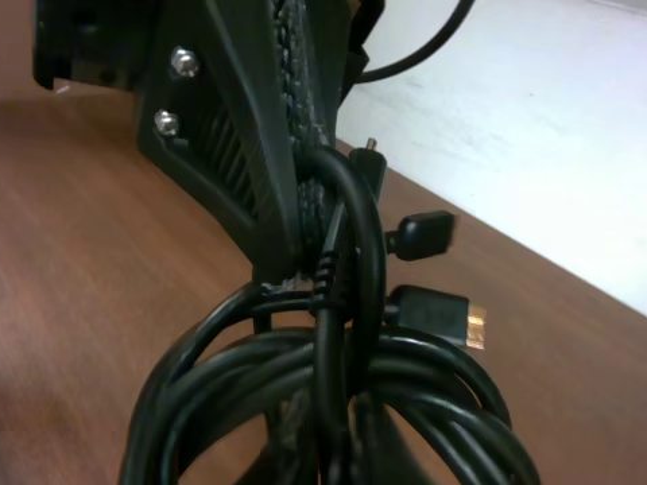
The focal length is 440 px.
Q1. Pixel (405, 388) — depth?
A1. 96 mm

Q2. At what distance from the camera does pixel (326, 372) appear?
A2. 85 mm

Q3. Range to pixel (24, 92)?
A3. 850 mm

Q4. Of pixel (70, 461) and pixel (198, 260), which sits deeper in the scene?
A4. pixel (198, 260)

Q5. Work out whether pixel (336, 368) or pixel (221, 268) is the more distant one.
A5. pixel (221, 268)

